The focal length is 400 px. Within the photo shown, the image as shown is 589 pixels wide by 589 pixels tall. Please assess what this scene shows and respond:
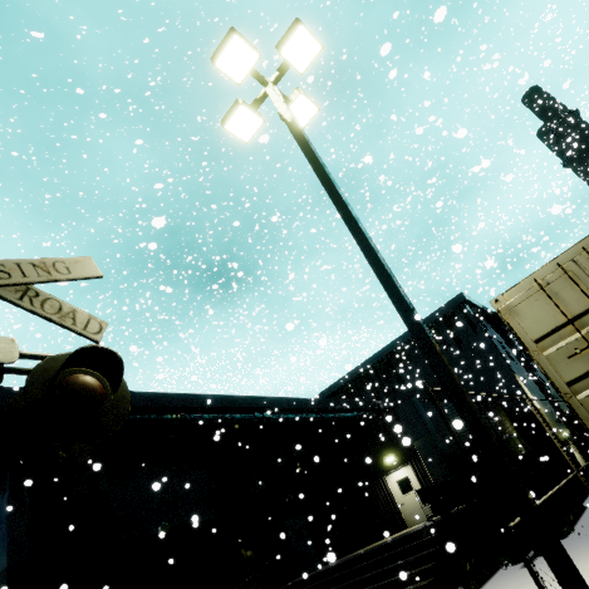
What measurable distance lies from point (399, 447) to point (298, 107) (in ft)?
53.1

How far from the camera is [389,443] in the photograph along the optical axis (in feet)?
63.9

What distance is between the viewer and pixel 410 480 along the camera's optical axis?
1841cm

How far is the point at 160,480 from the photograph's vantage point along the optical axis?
17022mm

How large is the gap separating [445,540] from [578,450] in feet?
97.6

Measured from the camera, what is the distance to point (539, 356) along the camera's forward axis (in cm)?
577

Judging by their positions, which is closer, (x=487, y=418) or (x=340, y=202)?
(x=340, y=202)

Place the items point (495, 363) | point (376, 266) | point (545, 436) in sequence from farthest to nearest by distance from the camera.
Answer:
point (495, 363) → point (545, 436) → point (376, 266)

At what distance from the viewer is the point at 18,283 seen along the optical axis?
135 inches

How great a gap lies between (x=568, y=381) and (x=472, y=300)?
3215 centimetres

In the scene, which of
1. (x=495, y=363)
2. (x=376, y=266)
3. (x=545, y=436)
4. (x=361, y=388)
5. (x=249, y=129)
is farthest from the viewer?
(x=361, y=388)

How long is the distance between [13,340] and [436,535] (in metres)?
11.7

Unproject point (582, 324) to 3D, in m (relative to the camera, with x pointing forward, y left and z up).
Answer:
(5.54, -4.07, -0.44)

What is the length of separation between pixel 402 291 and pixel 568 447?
28.1 meters

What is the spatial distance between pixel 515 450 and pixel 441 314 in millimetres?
12252

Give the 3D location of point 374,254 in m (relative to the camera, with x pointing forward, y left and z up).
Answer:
(5.69, -1.16, 0.55)

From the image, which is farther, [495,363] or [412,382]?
[412,382]

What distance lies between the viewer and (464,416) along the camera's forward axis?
14.4ft

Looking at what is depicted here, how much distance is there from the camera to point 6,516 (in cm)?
1255

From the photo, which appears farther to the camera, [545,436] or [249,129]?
[545,436]

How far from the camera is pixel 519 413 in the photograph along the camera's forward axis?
30.0 metres

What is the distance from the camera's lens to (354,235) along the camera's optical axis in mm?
6006

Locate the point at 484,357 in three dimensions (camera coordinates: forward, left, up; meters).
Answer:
(32.65, -15.82, -5.28)
